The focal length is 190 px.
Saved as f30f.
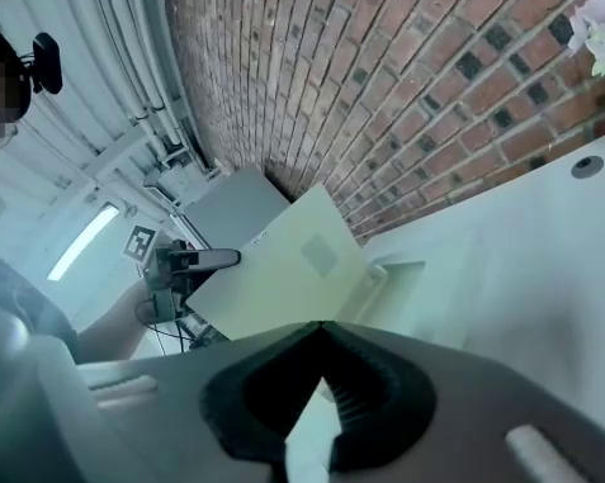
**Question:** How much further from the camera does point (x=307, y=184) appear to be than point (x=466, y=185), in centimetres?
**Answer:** 58.0

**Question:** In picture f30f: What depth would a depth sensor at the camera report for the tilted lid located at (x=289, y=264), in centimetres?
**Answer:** 33.9

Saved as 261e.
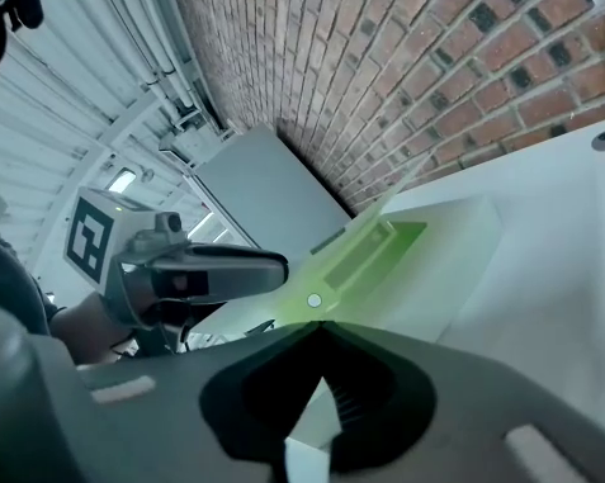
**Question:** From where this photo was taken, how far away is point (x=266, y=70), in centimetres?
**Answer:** 67.5

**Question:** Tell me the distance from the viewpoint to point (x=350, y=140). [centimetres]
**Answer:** 65.8

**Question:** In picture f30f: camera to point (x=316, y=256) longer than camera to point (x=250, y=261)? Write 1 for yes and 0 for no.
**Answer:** 1

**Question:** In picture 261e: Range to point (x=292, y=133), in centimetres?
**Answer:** 99.9

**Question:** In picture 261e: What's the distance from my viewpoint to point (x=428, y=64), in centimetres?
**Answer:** 24.6

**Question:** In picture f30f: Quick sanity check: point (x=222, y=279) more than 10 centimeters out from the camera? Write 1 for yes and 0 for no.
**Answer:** 1

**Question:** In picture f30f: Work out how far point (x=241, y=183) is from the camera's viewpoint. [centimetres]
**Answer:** 105.5

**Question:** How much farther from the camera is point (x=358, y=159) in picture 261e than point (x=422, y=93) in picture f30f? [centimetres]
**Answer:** 42.9

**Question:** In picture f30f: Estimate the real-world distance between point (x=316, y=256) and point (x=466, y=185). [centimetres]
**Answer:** 40.7

